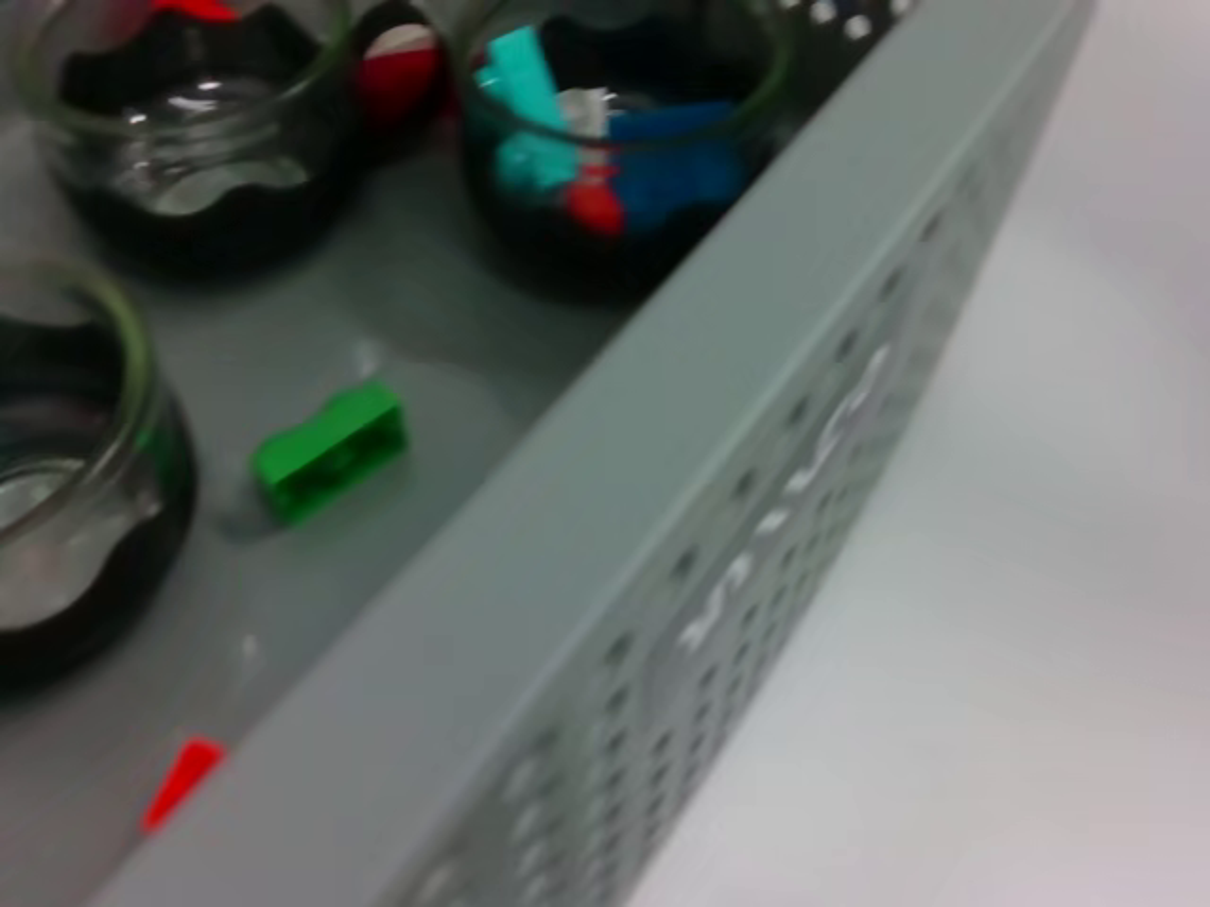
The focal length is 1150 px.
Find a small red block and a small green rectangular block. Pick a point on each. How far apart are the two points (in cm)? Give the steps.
Small red block: pixel (594, 206), depth ≈ 25.3 cm
Small green rectangular block: pixel (309, 463), depth ≈ 23.2 cm
Offset across the image ≈ 8.0 cm
Depth offset = 25.3 - 23.2 = 2.1 cm
Total distance = √(offset across the image² + depth offset²) = √(8.0² + 2.1²) = 8.3 cm
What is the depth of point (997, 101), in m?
0.083
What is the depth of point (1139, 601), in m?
0.232
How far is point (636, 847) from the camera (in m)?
0.164
